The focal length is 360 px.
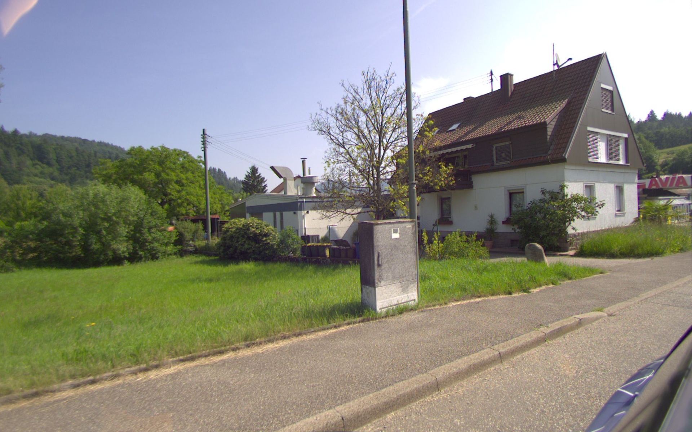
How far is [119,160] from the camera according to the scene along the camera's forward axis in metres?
47.7

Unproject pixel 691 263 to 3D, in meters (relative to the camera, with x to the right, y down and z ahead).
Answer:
(10.36, 1.48, 10.58)

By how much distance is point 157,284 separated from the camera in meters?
13.8

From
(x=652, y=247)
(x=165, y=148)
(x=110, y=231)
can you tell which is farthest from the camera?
(x=165, y=148)

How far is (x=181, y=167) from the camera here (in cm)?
4728

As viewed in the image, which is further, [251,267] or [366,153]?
[251,267]

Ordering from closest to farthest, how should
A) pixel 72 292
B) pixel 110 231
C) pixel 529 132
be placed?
1. pixel 72 292
2. pixel 529 132
3. pixel 110 231

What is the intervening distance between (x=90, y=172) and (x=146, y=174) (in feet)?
29.9

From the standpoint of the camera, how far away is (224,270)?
18.6 metres

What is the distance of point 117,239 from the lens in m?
25.7

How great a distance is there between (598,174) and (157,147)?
48.5m

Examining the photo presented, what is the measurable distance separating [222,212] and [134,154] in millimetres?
17277

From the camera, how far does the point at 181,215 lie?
141ft

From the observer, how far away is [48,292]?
12.4m

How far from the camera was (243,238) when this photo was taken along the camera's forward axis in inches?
868

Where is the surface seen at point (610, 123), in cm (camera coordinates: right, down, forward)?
(1487, -472, 1974)

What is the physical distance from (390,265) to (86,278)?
44.9 ft

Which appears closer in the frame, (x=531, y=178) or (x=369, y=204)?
(x=369, y=204)

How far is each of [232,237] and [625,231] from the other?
20.8m

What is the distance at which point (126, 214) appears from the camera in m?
26.6

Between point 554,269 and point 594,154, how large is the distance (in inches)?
553

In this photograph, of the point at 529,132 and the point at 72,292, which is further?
the point at 529,132

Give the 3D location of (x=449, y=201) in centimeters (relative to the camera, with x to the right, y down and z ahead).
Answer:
(745, -73, 2452)
